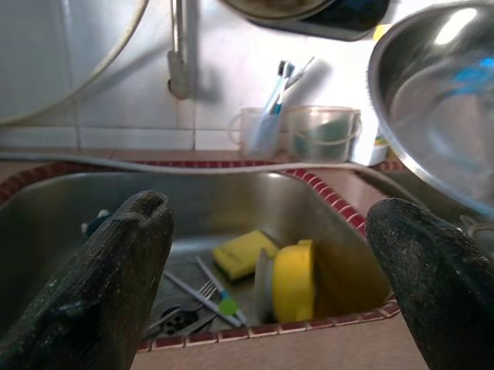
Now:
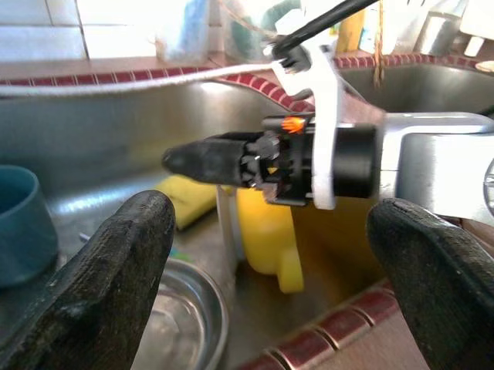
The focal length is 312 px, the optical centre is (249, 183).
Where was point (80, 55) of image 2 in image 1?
[189, 149]
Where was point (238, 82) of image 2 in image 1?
[294, 174]
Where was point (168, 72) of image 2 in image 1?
[244, 163]
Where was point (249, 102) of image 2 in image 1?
[299, 190]
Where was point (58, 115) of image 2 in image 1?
[167, 185]
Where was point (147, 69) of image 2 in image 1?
[231, 160]
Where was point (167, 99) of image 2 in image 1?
[240, 182]
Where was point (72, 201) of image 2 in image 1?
hidden
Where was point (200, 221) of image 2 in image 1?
[249, 279]
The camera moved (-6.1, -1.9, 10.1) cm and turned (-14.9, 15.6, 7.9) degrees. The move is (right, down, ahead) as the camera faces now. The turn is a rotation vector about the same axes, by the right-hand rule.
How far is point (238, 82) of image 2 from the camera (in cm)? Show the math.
In image 1: (294, 174)
Lens distortion: small
Corrected for the turn = (294, 174) rotated by (14.9, -15.6, -7.9) degrees = (201, 90)
Disparity in x = 201 − 238 = -37 px
Pixels from centre = 201 − 249 = -48 px
Depth = (focal length × move right − pixels from centre × move ahead) / disparity = (312 × (-6.1) − (-48) × 10.1) / (-37) = (-1903.2 − (-484.8)) / (-37) = -1418.4 / (-37) = 38.3 cm
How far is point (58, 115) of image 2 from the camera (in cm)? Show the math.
In image 1: (167, 185)
Lens distortion: small
Corrected for the turn = (167, 185) rotated by (14.9, -15.6, -7.9) degrees = (57, 117)
Disparity in y = 117 − 115 = 2 px, too small to triangulate
Depth by eye ≈ 31.8 cm
